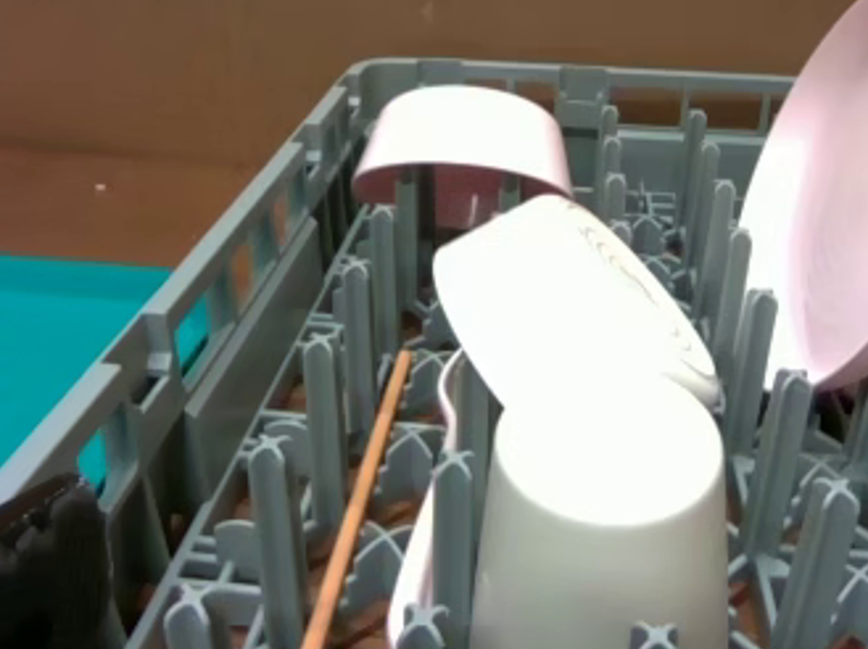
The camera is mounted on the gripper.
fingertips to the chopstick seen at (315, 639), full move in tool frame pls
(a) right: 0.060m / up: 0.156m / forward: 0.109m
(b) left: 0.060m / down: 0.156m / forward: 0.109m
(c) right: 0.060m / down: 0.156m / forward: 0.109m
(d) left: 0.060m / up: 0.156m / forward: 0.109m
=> (b) left: 0.060m / down: 0.156m / forward: 0.109m
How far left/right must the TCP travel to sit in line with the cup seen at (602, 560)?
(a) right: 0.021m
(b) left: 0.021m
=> (a) right: 0.021m
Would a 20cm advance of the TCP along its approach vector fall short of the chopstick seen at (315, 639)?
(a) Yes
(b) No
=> (b) No
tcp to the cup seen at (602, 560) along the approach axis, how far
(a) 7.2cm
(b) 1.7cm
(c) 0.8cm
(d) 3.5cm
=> (a) 7.2cm
